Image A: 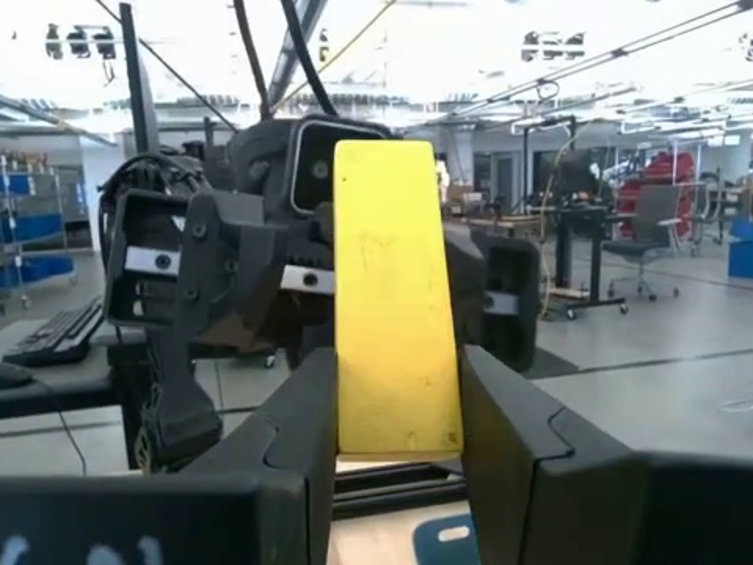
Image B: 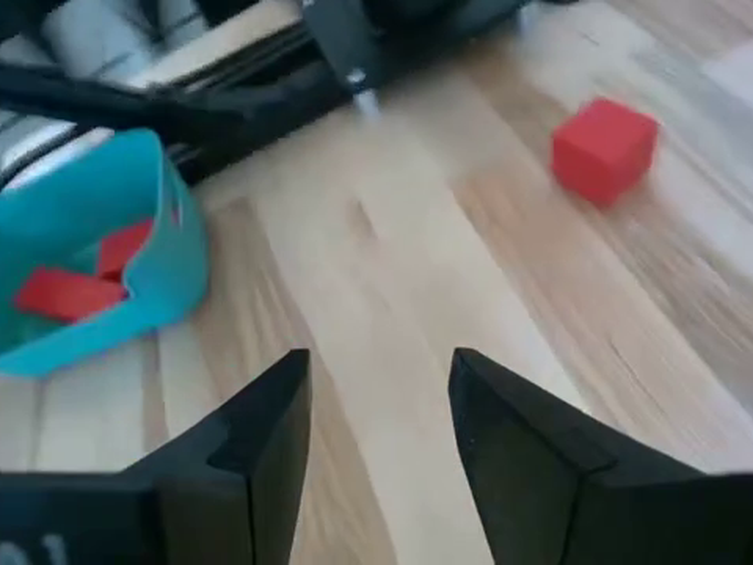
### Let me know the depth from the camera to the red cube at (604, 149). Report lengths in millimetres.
203

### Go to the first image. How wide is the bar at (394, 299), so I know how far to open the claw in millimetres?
26

